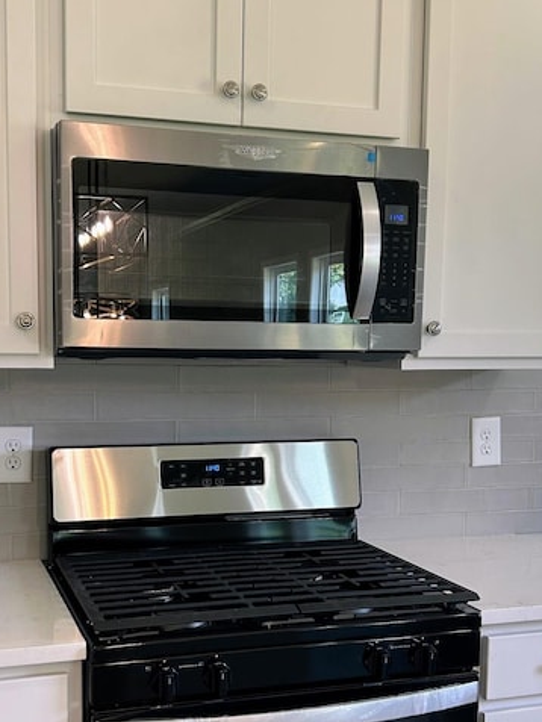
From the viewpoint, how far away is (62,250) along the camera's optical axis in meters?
1.82

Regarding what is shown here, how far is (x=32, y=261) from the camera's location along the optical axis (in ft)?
6.07

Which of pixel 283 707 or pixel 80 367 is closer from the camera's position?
pixel 283 707

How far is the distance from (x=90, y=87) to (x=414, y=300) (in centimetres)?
80

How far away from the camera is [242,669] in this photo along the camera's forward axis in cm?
161

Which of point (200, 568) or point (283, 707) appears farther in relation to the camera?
point (200, 568)

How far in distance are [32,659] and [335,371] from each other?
44.5 inches

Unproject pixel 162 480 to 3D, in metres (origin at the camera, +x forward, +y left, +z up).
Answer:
(2.16, 0.25, -0.28)

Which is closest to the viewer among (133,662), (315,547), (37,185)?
(133,662)

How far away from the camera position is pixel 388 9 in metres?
2.09

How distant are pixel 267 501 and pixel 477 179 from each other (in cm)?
88

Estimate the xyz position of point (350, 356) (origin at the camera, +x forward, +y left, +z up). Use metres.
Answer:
(2.13, -0.18, 0.01)

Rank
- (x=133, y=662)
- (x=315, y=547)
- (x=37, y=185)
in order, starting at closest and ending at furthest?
(x=133, y=662) < (x=37, y=185) < (x=315, y=547)

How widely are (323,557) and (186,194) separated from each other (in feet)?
2.79

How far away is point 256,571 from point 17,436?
631mm

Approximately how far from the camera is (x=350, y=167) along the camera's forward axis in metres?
2.02

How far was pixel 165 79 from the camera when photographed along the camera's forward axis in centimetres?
192

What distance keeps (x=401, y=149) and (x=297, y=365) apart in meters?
0.59

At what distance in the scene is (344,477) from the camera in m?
2.32

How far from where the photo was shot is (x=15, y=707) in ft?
5.08

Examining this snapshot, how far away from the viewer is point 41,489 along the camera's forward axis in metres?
2.15

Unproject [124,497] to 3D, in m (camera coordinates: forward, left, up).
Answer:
(2.12, 0.33, -0.31)

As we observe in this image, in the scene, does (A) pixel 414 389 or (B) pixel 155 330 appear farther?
(A) pixel 414 389
